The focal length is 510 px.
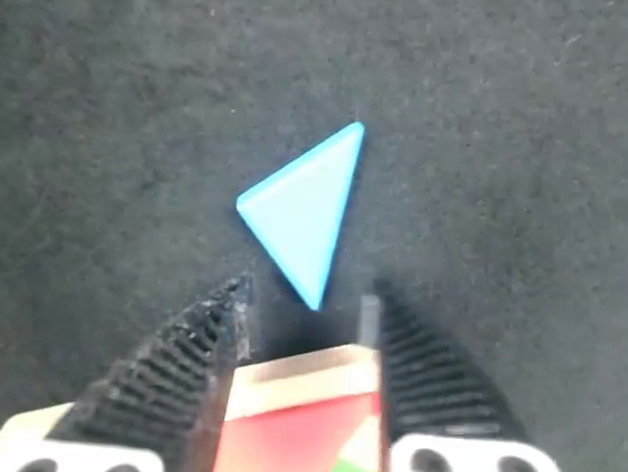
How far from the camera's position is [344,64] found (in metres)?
0.12

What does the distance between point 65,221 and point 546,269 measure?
13.0 centimetres

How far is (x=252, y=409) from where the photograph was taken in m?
0.15

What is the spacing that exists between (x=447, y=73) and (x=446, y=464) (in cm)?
8.8

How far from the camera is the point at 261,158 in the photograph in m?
0.13

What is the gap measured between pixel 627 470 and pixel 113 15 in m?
0.21

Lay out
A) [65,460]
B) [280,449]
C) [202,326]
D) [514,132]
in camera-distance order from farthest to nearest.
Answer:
1. [280,449]
2. [514,132]
3. [202,326]
4. [65,460]

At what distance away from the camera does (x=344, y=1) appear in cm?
11.6

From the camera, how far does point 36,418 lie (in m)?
0.14

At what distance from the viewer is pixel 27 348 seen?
13.7cm

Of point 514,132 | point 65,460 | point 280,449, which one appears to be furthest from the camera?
point 280,449

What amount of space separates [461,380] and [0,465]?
2.95 inches

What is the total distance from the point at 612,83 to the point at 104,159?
127 mm

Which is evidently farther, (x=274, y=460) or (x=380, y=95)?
(x=274, y=460)

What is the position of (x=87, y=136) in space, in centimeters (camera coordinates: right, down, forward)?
(-5.3, -2.3, 11.9)

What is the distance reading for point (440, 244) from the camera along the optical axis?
142mm

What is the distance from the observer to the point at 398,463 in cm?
7.6

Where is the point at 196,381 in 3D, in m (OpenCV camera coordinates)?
(-0.022, 0.027, 0.095)

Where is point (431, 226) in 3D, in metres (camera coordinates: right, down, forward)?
(0.031, -0.003, 0.140)

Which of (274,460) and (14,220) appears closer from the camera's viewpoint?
(14,220)

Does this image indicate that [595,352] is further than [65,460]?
Yes

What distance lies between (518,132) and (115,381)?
0.11 metres

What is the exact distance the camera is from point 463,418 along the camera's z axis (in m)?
0.09
